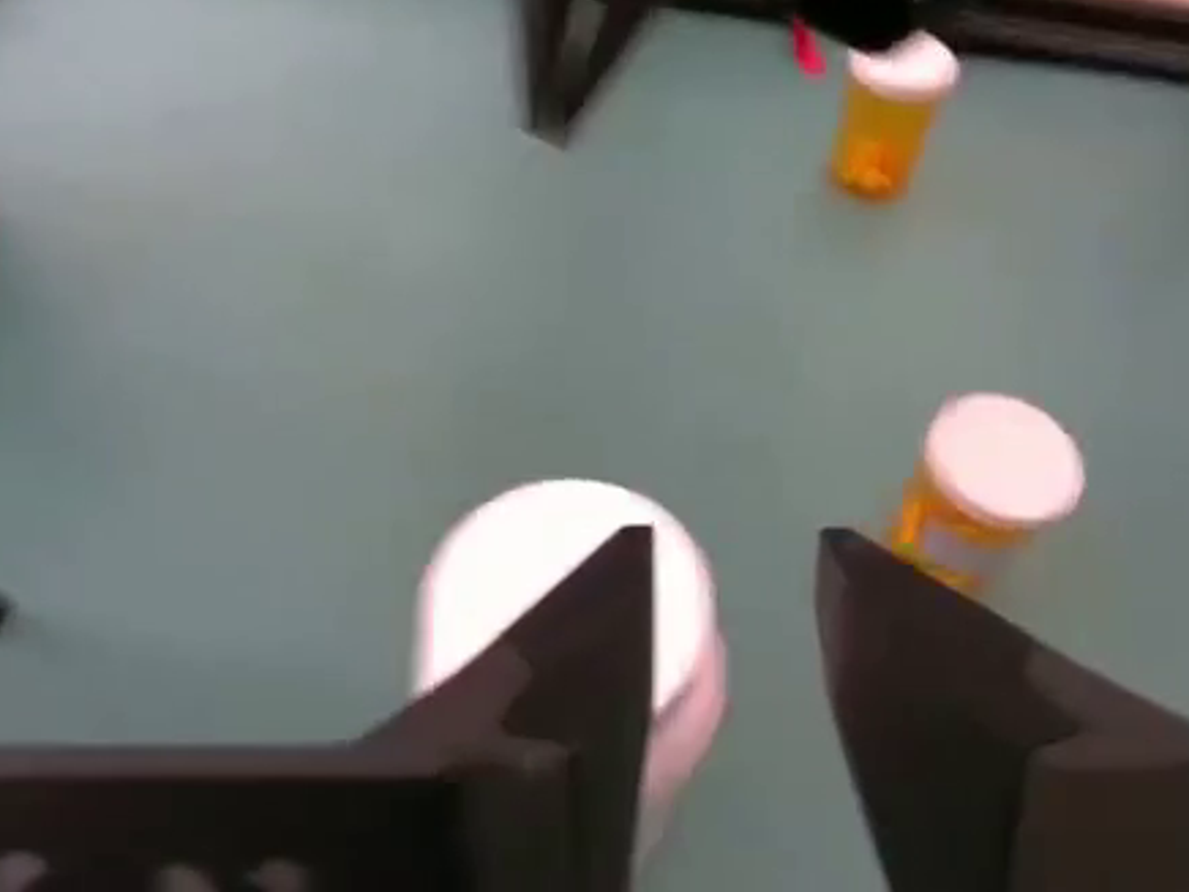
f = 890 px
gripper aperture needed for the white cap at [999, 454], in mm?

approximately 46 mm

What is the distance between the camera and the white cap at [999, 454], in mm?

approximately 261 mm

